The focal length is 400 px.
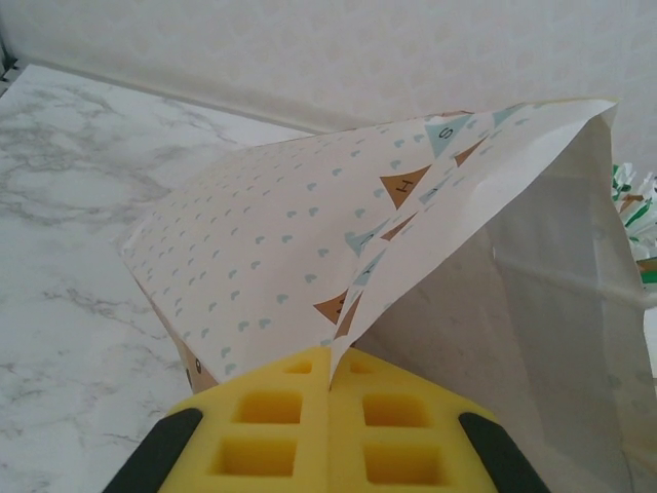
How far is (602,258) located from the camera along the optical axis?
0.375 feet

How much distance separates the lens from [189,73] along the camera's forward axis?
57.7 cm

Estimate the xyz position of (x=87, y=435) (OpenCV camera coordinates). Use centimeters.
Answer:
(-19.3, 15.3, 31.9)

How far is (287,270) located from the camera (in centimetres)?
14.7

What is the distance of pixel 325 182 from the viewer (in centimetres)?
17.1

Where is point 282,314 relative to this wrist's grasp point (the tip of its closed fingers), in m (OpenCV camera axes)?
(-0.016, -0.007, 0.038)

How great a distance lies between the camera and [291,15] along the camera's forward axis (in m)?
0.508

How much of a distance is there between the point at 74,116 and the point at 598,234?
580mm

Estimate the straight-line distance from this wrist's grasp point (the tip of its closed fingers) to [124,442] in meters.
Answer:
0.313

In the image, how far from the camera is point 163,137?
53.0 centimetres

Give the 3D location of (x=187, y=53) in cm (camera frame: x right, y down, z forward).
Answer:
(-19.4, -26.6, 55.2)

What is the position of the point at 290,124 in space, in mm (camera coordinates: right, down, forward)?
(-57, -189, 627)

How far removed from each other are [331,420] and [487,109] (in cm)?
65.4

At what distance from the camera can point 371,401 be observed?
70 mm

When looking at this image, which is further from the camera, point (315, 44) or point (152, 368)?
point (315, 44)

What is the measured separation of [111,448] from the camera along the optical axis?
0.319 metres

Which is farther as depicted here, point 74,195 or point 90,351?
point 74,195

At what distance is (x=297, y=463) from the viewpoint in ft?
0.171

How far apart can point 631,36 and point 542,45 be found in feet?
0.369

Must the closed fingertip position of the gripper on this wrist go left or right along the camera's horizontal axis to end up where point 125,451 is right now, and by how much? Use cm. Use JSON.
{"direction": "left", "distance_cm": 16.4}

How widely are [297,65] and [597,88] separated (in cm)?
44.6

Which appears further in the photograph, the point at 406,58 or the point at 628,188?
the point at 406,58

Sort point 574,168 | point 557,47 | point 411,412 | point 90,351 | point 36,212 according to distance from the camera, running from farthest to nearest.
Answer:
point 557,47 → point 36,212 → point 90,351 → point 574,168 → point 411,412

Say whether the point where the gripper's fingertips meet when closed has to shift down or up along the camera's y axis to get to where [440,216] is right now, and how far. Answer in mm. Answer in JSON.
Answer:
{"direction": "up", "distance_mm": 36}

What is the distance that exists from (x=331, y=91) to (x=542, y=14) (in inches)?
11.45

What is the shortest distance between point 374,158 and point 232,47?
0.475 m

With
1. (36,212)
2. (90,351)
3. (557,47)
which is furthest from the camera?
(557,47)
